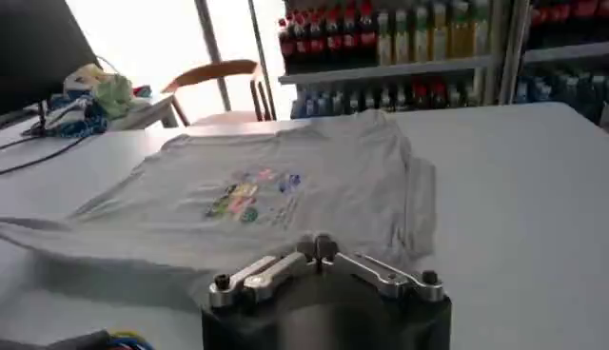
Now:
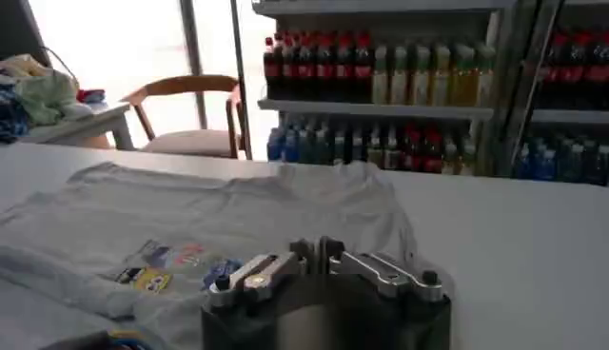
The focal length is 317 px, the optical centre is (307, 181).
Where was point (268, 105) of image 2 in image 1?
[287, 80]
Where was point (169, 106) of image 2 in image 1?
[197, 94]
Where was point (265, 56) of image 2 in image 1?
[279, 36]
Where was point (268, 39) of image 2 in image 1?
[281, 20]
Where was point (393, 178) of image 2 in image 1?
[400, 118]
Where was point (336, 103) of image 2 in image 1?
[347, 69]
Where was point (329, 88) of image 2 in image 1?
[340, 58]
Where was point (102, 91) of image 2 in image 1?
[148, 86]
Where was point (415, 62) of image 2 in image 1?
[415, 22]
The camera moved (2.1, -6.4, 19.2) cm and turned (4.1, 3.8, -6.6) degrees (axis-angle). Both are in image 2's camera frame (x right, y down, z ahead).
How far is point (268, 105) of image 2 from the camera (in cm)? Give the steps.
Same point in image 1: (287, 80)
Lens distortion: small
With the camera's turn undone = (287, 80) rotated by (-4.1, -3.8, 6.6) degrees = (277, 101)
Parallax in x = 277 - 268 = 9 px, too small to triangulate
Depth by eye ≈ 130.1 cm
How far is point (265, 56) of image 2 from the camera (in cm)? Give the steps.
Same point in image 1: (279, 36)
Lens distortion: small
With the camera's turn undone = (279, 36) rotated by (-4.1, -3.8, 6.6) degrees = (274, 58)
Parallax in x = 274 - 265 = 9 px, too small to triangulate
Depth by eye ≈ 125.0 cm
